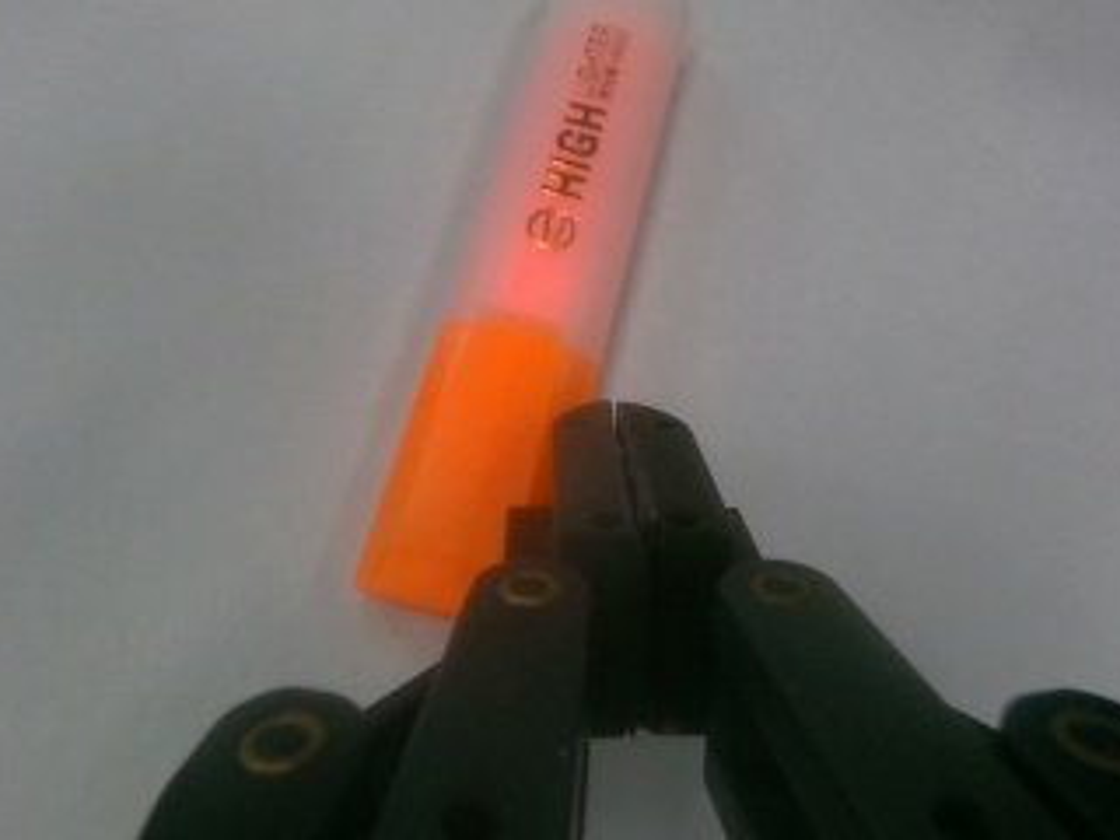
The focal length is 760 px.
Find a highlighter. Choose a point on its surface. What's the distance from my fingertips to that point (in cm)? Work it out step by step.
Where the fingertips would meet: at (609, 464), depth ≈ 11.2 cm
Highlighter: at (533, 299), depth ≈ 11.2 cm
Ahead = object depth − fingertip depth = 11.2 − 11.2 = 0.0 cm
Right of the fingertips ≈ -1.1 cm
Down from the fingertips ≈ -2.4 cm
Straight-line distance = √(ahead² + right² + down²) = √(0.0² + (-1.1)² + (-2.4)²) = 2.6 cm
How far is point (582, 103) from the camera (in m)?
0.123
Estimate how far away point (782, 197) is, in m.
0.136
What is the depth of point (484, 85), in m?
0.140
